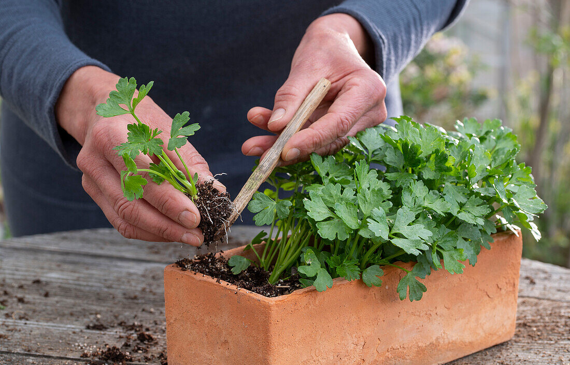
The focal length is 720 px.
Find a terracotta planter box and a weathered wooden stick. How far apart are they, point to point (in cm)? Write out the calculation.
Terracotta planter box: pixel (346, 318), depth ~ 53.8 cm
Weathered wooden stick: pixel (275, 152), depth ~ 57.2 cm
Difference across the image ~ 13.7 cm
Depth difference = 57.2 - 53.8 = 3.4 cm
Total distance = sqrt(difference across the image**2 + depth difference**2) = sqrt(13.7**2 + 3.4**2) = 14.1 cm
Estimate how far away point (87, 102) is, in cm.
60.4
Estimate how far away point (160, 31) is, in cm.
83.0
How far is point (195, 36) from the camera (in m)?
0.83
